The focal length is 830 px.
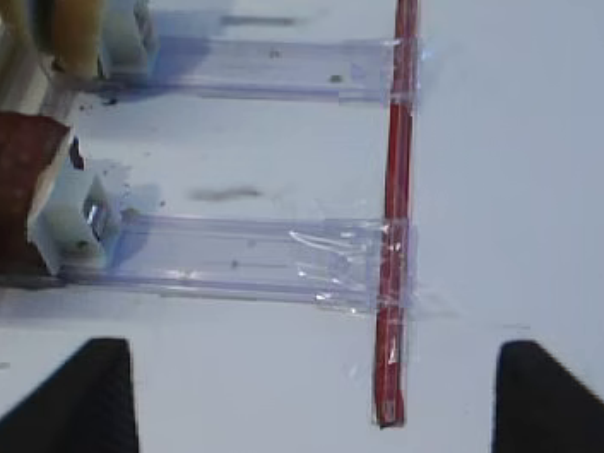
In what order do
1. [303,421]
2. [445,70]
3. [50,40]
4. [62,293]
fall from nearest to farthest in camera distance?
[303,421]
[62,293]
[50,40]
[445,70]

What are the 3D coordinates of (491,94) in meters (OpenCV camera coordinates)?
(0.090, -0.063, 0.393)

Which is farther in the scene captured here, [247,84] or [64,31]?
[247,84]

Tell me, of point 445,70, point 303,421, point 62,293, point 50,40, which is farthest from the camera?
point 445,70

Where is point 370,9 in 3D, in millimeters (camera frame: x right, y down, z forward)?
(36, -114, 431)

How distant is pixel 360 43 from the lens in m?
0.418

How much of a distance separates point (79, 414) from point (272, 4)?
368 millimetres

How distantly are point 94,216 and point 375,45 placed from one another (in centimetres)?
17.1

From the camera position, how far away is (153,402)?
0.319m

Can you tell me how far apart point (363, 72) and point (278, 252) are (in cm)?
11.0

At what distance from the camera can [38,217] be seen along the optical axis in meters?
0.310

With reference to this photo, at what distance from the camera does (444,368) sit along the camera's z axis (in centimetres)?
31.9

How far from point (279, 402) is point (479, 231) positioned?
110 mm

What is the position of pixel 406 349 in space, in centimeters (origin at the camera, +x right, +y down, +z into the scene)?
(4.0, 4.7, 32.4)

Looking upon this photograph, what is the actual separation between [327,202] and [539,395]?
0.267 metres

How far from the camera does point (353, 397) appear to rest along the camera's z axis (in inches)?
12.39

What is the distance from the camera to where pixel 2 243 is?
1.033 feet

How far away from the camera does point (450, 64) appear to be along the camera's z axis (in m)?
0.406

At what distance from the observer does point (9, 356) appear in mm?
333

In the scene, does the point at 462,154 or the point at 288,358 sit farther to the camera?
the point at 462,154

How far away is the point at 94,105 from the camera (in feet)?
1.328

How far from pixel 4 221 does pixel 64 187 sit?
24 mm
